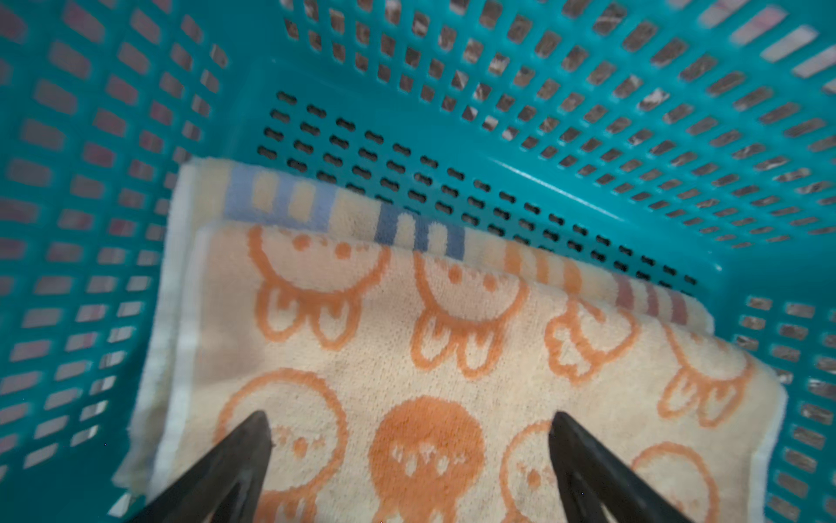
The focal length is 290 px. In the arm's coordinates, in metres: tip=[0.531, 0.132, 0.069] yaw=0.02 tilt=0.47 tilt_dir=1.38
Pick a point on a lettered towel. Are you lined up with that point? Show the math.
Lettered towel: at (280, 199)
Going straight down, the gripper lands at: (398, 401)
Error right in the image ≈ -0.045 m
Error up in the image ≈ 0.073 m
Image right, in the arm's axes = (cos(yaw), sin(yaw)) = (cos(0.02), sin(0.02)) = (1.000, 0.020)
Image up, in the arm's axes = (-sin(yaw), cos(yaw)) = (-0.020, 1.000)
Move = error right × image right + error up × image up = -0.045 × (1.000, 0.020) + 0.073 × (-0.020, 1.000) = (-0.046, 0.072) m
Goal = tip + move = (0.531, 0.132) + (-0.046, 0.072) = (0.485, 0.204) m
Length of the move = √((-0.046)² + 0.072²) = 0.085 m
Lined up (within 0.02 m)? 0.085 ≥ 0.02, so no
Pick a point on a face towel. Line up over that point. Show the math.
Face towel: at (452, 362)
Going straight down, the gripper lands at: (398, 401)
Error right in the image ≈ 0.021 m
Error up in the image ≈ 0.015 m
Image right, in the arm's axes = (cos(yaw), sin(yaw)) = (cos(0.02), sin(0.02)) = (1.000, 0.020)
Image up, in the arm's axes = (-sin(yaw), cos(yaw)) = (-0.020, 1.000)
Move = error right × image right + error up × image up = 0.021 × (1.000, 0.020) + 0.015 × (-0.020, 1.000) = (0.021, 0.015) m
Goal = tip + move = (0.531, 0.132) + (0.021, 0.015) = (0.552, 0.147) m
Length of the move = √(0.021² + 0.015²) = 0.026 m
Lined up before moving (within 0.02 m)? 0.026 ≥ 0.02, so no
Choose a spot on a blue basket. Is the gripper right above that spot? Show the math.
Blue basket: at (542, 113)
Going straight down, the gripper lands at: (398, 401)
Error right in the image ≈ 0.059 m
Error up in the image ≈ 0.107 m
Image right, in the arm's axes = (cos(yaw), sin(yaw)) = (cos(0.02), sin(0.02)) = (1.000, 0.020)
Image up, in the arm's axes = (-sin(yaw), cos(yaw)) = (-0.020, 1.000)
Move = error right × image right + error up × image up = 0.059 × (1.000, 0.020) + 0.107 × (-0.020, 1.000) = (0.057, 0.108) m
Goal = tip + move = (0.531, 0.132) + (0.057, 0.108) = (0.588, 0.240) m
Length of the move = √(0.057² + 0.108²) = 0.122 m
Lined up (within 0.02 m)? 0.122 ≥ 0.02, so no
